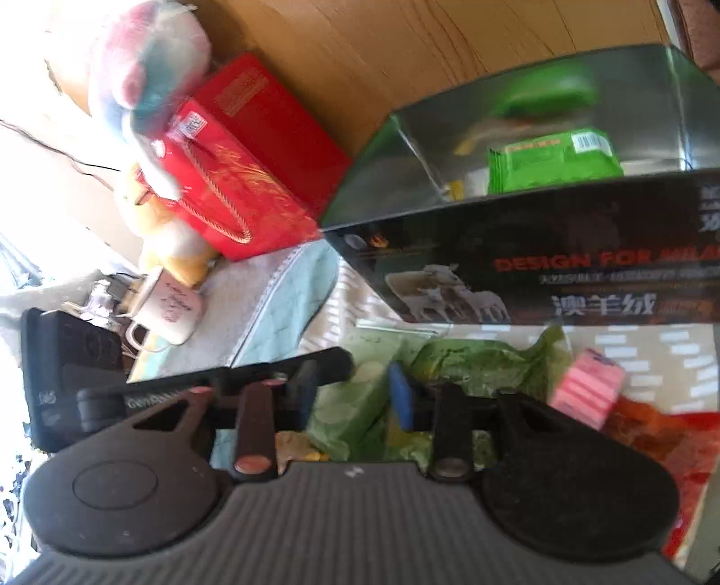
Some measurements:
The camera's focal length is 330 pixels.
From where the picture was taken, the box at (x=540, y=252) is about 10.5cm away.
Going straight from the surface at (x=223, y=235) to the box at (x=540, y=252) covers 38.1cm.
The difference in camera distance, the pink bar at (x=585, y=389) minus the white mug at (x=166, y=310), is -30.7cm.
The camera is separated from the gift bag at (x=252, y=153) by 27.1cm.
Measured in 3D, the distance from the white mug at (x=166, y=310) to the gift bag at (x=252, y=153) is 24.9cm.
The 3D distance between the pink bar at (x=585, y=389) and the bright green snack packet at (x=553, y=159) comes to 11.3cm.
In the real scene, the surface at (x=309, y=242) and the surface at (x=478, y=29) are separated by 26.2cm, point to point.
